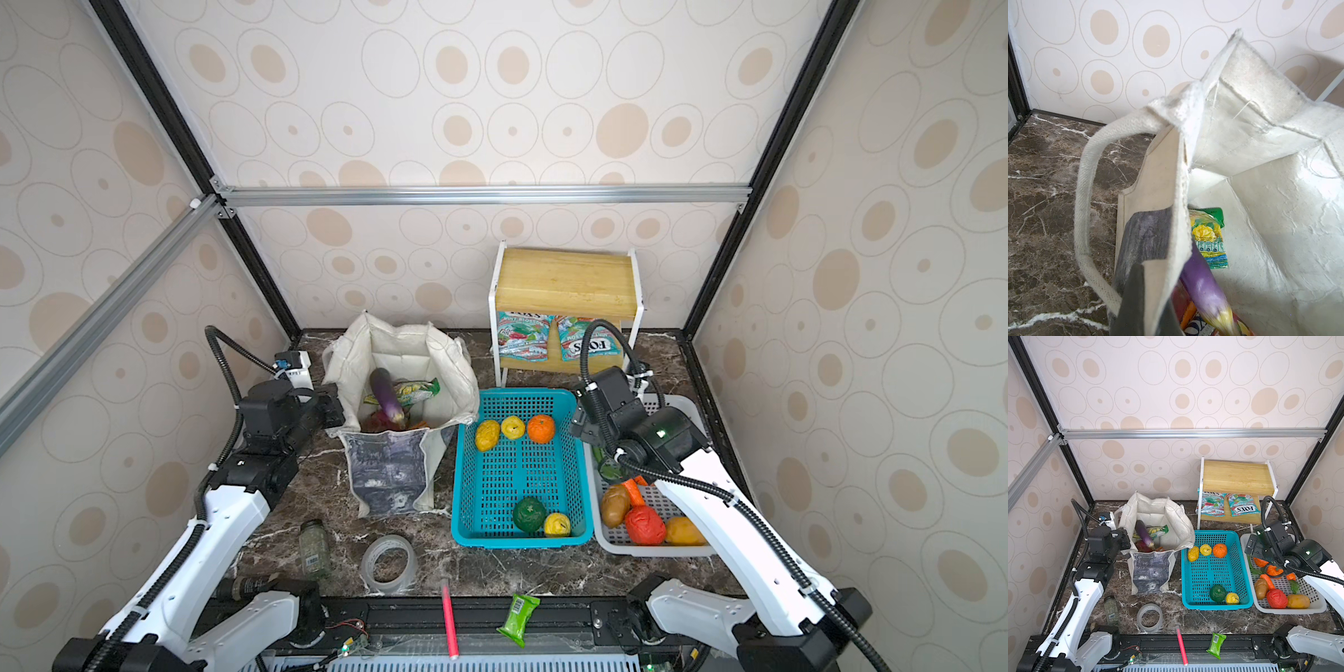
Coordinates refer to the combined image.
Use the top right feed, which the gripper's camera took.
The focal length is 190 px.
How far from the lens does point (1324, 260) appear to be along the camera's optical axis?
246 mm

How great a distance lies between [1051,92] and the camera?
0.451 meters

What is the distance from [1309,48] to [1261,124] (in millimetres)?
402

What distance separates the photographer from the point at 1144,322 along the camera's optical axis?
0.057 metres

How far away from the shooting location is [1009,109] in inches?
16.86

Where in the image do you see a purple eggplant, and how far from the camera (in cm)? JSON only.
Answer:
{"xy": [1204, 279], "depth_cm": 20.3}

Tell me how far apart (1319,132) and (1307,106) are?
0.157 ft

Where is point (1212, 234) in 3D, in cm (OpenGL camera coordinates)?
(4.6, -8.4, -26.5)

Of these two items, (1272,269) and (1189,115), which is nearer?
(1189,115)

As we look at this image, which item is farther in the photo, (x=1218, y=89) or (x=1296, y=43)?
(x=1296, y=43)

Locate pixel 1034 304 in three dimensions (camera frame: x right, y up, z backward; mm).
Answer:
(-200, -181, -236)

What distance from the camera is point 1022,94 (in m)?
0.430

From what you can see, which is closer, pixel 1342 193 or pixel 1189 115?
pixel 1189 115

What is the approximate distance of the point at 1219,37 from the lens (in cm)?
41.8

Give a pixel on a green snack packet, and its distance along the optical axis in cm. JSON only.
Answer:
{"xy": [1209, 241], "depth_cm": 25.9}

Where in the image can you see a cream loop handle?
(1085,204)

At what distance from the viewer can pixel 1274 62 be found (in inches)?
18.51

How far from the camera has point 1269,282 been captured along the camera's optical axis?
28.8 centimetres

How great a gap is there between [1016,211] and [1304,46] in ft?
2.149

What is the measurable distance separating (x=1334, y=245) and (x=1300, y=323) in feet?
0.329
